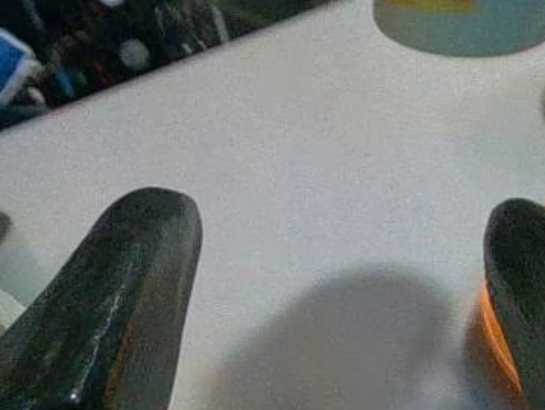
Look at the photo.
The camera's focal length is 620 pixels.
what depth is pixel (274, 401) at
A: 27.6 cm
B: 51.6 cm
A
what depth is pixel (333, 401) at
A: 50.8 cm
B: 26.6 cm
B
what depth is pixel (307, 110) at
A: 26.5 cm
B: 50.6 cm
B
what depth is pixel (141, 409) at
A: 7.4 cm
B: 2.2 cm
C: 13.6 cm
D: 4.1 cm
A
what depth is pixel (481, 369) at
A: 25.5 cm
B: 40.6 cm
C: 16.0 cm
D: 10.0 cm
A
